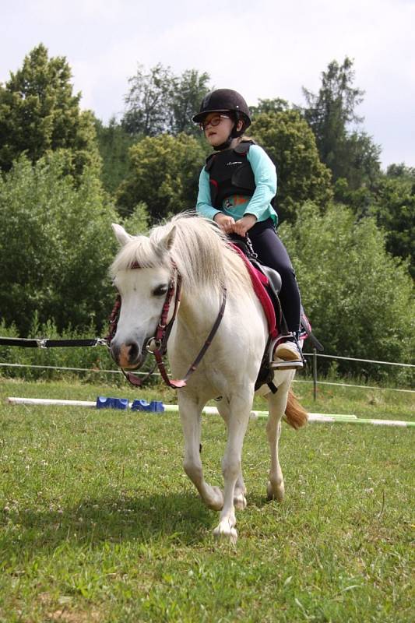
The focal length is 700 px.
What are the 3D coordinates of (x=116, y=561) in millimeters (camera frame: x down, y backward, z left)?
(1448, -4078, 529)

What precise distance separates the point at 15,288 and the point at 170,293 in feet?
79.4

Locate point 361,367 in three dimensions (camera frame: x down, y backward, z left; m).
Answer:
(2.30, -29.08, -6.38)

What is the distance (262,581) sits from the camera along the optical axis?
155 inches

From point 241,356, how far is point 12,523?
192 cm

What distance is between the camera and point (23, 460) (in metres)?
6.97

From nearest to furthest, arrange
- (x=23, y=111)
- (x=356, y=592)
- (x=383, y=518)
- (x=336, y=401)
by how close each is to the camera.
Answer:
(x=356, y=592) → (x=383, y=518) → (x=336, y=401) → (x=23, y=111)

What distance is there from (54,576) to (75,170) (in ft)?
135

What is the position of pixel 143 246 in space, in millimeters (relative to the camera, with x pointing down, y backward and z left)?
(-401, -4340, 394)

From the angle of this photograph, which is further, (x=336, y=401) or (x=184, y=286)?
(x=336, y=401)

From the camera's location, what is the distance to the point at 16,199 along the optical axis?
2744 centimetres

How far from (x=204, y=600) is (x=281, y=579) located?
0.58m

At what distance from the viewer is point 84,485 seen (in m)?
6.01

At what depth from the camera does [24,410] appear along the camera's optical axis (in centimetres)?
1158

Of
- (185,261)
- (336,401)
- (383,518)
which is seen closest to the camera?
(185,261)

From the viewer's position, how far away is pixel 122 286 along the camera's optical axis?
4277 millimetres

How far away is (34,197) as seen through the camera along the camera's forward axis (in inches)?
1094

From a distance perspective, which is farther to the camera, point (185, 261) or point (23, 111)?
point (23, 111)

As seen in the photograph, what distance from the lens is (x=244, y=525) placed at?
5.24m

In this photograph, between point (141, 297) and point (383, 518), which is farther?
point (383, 518)

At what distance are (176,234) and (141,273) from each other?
51cm

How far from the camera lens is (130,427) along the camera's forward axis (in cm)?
1070

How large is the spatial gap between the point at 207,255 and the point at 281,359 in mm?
1551
